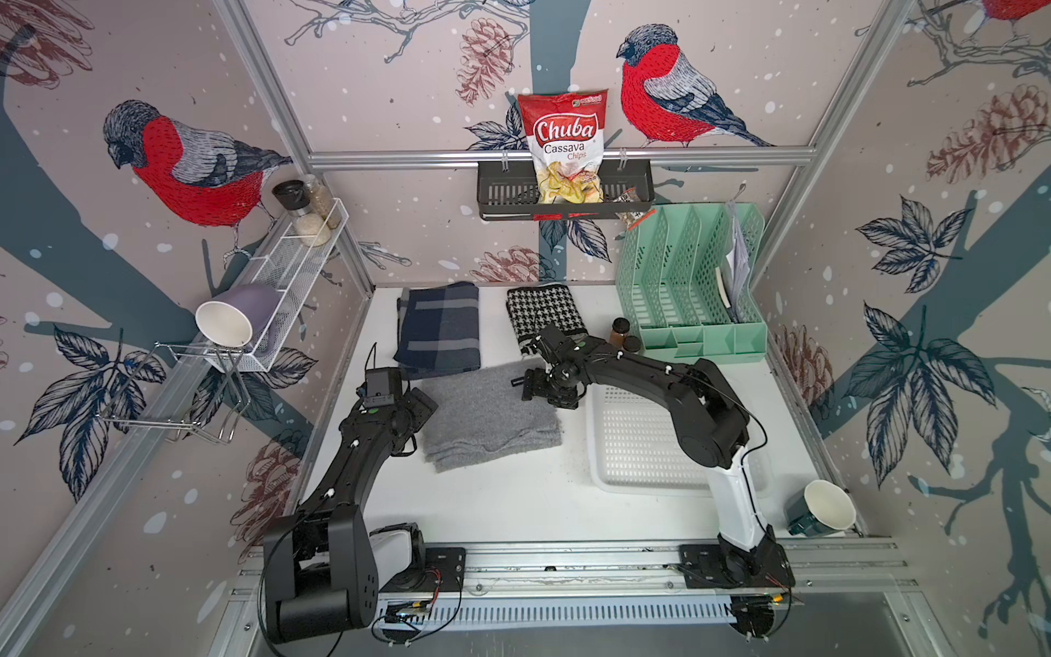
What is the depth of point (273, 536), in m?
0.410
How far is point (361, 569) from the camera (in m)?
0.422
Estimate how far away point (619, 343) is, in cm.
100.6
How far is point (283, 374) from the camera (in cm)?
89.5
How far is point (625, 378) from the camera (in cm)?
63.3
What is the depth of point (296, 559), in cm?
44.3
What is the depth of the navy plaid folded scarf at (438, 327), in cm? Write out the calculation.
Physical size ≈ 23.0 cm
Endpoints: (396, 327), (479, 327)
Apparent size = 479 − 396 = 83 px
Focal length ≈ 400 px
Depth = focal length × physical size ÷ apparent size = 400 × 23.0 ÷ 83 = 110.8 cm
